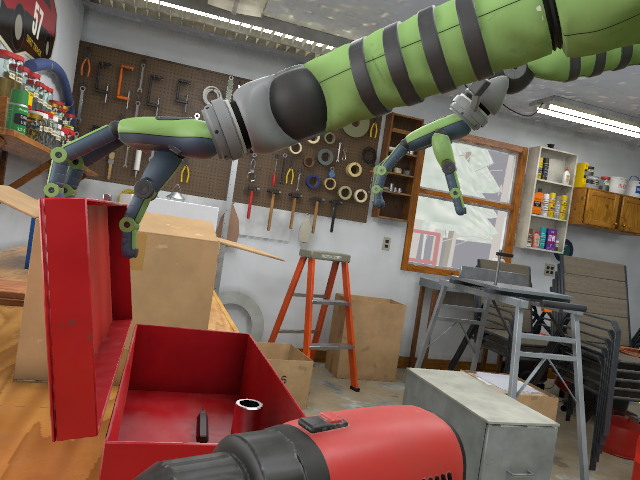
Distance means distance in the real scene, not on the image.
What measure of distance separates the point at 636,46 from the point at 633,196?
4.937m

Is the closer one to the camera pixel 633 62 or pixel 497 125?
pixel 633 62

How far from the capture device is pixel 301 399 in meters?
3.153

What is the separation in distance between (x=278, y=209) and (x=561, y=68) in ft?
11.459

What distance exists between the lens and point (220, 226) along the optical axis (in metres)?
3.998

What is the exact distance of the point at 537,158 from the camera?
4.732 metres

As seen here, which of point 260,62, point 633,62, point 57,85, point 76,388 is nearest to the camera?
point 76,388

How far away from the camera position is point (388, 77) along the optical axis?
48.3 centimetres

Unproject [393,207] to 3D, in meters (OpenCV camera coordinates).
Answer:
(0.642, -0.284, 4.484)

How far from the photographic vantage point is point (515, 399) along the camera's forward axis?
2564mm

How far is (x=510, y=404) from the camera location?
2.311 m

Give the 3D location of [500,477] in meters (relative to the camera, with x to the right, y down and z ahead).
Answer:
(0.724, 0.952, 2.059)

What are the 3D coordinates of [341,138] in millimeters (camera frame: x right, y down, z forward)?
(180, -850, 4304)

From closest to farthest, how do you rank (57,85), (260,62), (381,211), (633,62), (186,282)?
(633,62), (186,282), (57,85), (260,62), (381,211)

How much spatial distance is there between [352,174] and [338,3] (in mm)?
1511

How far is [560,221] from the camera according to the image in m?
4.906

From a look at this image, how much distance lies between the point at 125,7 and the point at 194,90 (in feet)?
2.557

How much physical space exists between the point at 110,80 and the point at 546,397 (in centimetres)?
355.7

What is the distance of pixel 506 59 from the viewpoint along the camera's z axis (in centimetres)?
45.4

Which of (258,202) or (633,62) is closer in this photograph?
(633,62)

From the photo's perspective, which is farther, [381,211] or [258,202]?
[381,211]

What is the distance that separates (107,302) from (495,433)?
1.806 m

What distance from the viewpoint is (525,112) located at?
464.7cm
